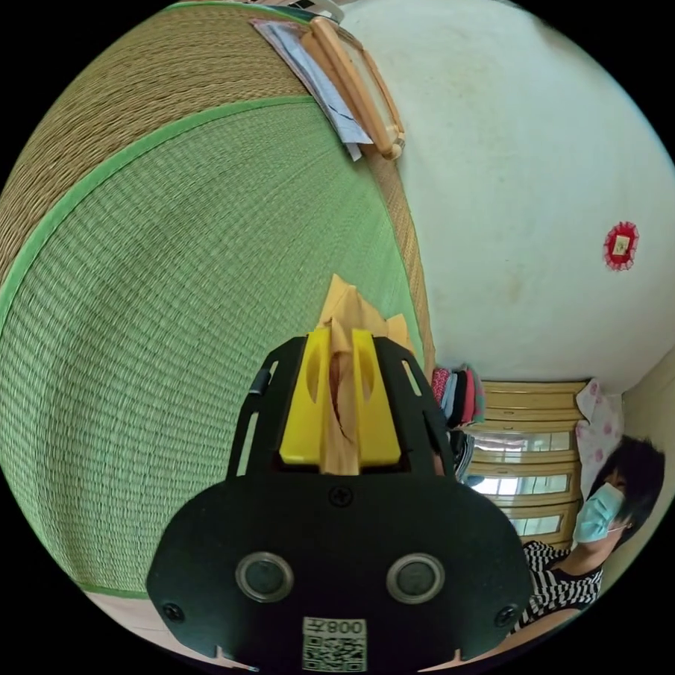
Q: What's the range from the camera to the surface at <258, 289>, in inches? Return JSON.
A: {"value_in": 6.0}
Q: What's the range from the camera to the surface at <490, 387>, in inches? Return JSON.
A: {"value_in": 56.1}
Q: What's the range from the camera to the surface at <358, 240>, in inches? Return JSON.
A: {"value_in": 11.9}
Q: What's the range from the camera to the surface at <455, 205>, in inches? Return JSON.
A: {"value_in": 21.6}
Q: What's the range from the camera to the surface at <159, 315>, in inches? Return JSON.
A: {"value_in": 3.5}
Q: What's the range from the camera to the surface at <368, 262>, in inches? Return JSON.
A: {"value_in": 13.1}
